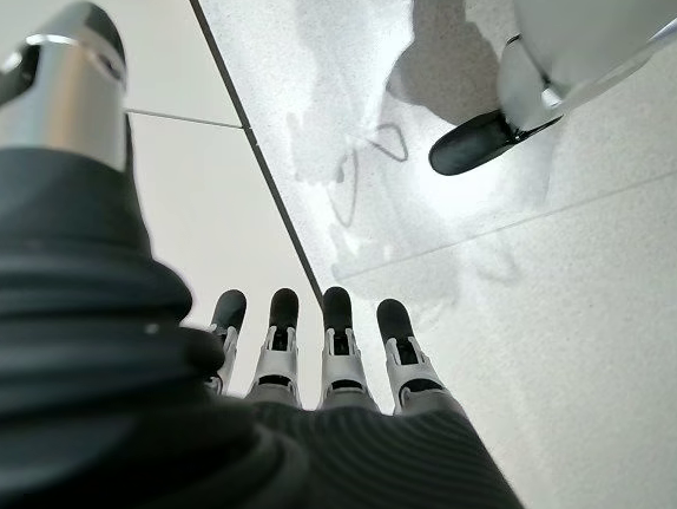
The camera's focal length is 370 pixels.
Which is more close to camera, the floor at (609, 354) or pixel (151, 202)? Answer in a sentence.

Between pixel (151, 202) and the floor at (609, 354), the nearer to the camera turns out to be pixel (151, 202).

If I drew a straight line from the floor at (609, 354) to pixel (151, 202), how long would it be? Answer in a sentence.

Taking depth into account, the floor at (609, 354) and pixel (151, 202) are 68 centimetres apart.

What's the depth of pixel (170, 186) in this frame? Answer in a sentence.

From the viewpoint of this photo, pixel (170, 186) is 32 centimetres away.

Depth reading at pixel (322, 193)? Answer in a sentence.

Along the camera's viewing axis, pixel (322, 193) is 62 centimetres out.

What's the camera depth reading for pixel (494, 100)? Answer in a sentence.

Seen from the camera, pixel (494, 100) lies at a depth of 56 centimetres.

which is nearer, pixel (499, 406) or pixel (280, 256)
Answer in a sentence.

Weighing pixel (499, 406) against pixel (280, 256) for camera distance, the nearer is pixel (280, 256).

